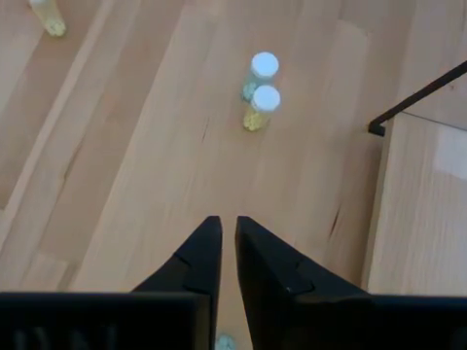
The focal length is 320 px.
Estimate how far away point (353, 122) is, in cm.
37.2
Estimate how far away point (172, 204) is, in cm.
33.6
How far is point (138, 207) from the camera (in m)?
0.33
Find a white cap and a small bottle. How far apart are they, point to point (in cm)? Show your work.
White cap: at (265, 63), depth: about 31.0 cm
Small bottle: at (267, 96), depth: about 30.1 cm
Offset across the image: about 3.5 cm
Depth offset = 31.0 - 30.1 = 0.9 cm
Straight-line distance = sqrt(offset across the image^2 + depth offset^2) = sqrt(3.5^2 + 0.9^2) = 3.6 cm
